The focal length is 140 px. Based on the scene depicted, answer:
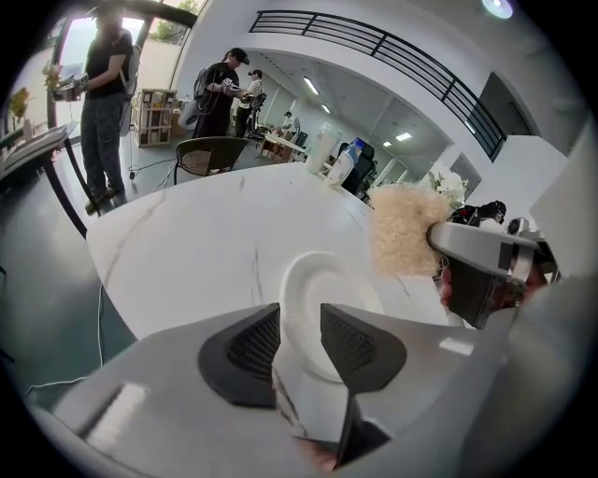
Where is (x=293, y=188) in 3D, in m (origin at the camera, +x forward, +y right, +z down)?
(0.342, -0.009, -0.119)

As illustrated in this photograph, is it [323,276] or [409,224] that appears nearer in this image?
[409,224]

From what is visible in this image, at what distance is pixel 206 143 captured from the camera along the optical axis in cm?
68.7

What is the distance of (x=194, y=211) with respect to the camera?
156 mm

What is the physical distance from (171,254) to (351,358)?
17.2 cm

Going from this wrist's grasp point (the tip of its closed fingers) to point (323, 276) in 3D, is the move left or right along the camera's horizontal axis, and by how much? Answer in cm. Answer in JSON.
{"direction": "right", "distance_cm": 2.6}

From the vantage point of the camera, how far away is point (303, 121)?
4.925m

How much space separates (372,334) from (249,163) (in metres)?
3.203

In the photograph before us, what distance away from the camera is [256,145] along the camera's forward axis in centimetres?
385.7

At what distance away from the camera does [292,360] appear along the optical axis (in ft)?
0.318

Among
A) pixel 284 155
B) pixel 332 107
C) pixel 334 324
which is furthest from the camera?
pixel 332 107

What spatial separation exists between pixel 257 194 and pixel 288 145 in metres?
1.520

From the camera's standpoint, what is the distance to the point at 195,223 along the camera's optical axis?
0.478 feet

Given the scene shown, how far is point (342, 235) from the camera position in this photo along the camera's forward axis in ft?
0.931

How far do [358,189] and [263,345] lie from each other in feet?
7.242

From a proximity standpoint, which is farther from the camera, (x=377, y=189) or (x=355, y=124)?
(x=355, y=124)

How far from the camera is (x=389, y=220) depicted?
0.372 ft

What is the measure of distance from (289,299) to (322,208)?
0.814 feet

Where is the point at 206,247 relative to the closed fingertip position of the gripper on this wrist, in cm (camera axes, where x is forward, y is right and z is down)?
(2.3, -10.4, -4.1)

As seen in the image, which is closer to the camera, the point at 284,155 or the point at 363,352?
the point at 363,352

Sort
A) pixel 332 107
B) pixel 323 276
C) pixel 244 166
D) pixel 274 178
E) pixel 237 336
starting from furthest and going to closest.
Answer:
pixel 332 107
pixel 244 166
pixel 274 178
pixel 323 276
pixel 237 336

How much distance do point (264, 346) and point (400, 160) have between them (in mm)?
6501

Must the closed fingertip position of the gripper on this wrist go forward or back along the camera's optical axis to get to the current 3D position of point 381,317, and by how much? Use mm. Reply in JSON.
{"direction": "back", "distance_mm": 33}

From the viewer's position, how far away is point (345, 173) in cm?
47.4

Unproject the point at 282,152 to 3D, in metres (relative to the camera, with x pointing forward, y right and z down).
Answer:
(3.101, -0.354, -2.005)

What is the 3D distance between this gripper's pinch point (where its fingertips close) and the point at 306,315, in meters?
0.035

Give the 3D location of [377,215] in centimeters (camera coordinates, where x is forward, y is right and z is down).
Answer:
(11.9, 7.4, -1.9)
